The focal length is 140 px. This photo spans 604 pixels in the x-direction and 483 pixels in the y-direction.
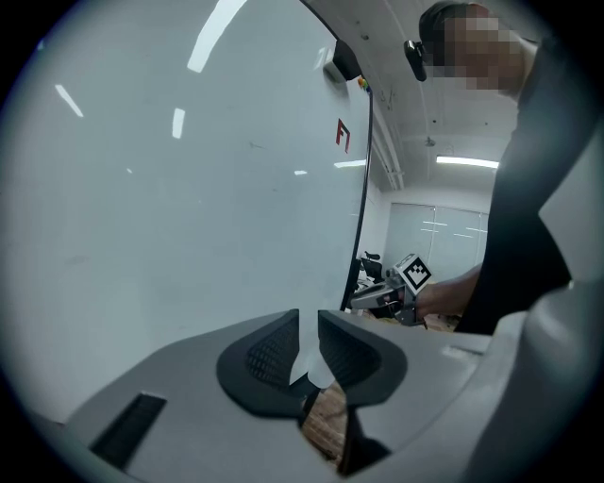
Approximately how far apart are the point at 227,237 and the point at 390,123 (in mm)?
3037

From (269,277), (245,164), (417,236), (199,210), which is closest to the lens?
(199,210)

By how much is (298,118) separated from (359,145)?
0.683 ft

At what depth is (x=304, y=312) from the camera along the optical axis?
0.24 metres

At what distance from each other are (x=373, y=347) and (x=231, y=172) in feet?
0.53

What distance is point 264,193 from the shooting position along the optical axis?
0.473 ft

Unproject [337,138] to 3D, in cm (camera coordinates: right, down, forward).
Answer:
(6.1, -18.7, 22.3)

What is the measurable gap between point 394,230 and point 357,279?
3549mm

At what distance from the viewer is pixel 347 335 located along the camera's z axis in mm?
71

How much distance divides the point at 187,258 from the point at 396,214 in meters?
4.01

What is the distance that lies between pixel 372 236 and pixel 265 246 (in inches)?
136.51

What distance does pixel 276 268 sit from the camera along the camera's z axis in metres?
0.17

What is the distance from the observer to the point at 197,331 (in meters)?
0.11

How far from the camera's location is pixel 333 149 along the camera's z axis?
0.22 metres

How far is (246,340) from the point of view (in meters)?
0.06

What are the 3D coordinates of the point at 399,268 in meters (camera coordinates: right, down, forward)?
(0.211, 0.061, 0.277)

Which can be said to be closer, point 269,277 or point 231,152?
point 231,152

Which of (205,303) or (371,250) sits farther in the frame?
(371,250)

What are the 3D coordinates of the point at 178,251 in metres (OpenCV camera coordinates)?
(-0.101, 0.009, 0.093)

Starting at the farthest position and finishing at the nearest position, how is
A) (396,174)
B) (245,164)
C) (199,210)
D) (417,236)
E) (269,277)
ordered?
(417,236), (396,174), (269,277), (245,164), (199,210)

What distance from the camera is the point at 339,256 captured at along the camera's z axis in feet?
0.97

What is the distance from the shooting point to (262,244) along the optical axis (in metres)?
0.15

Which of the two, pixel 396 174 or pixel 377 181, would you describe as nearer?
pixel 396 174
